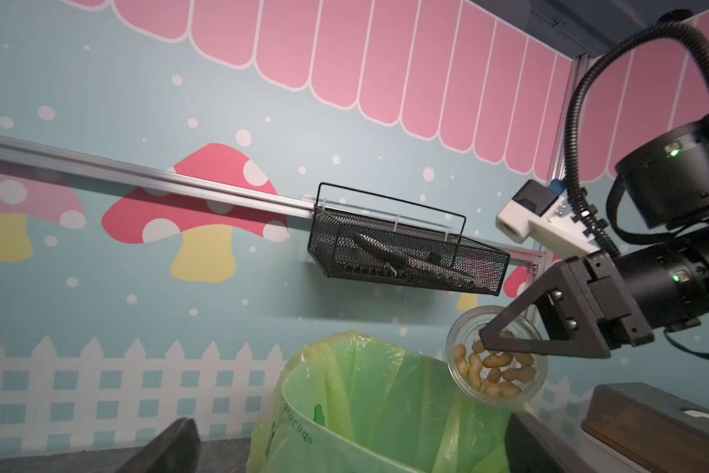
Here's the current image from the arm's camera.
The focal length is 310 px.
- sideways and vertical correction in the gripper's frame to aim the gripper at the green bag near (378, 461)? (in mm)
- right: 19 mm, down: 97 mm
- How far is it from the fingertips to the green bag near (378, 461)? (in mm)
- approx 112 mm
